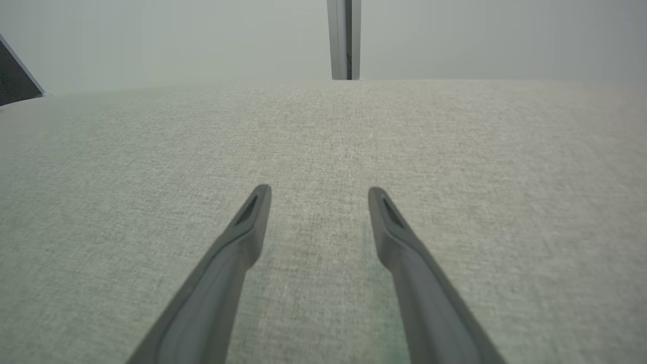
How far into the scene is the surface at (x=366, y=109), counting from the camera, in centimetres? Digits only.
21
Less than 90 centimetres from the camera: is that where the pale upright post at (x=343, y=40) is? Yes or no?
Yes.
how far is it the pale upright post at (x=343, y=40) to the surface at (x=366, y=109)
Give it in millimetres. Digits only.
384
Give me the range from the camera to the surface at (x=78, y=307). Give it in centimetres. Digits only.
10
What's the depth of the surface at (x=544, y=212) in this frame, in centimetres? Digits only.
12
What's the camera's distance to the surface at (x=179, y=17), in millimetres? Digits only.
541
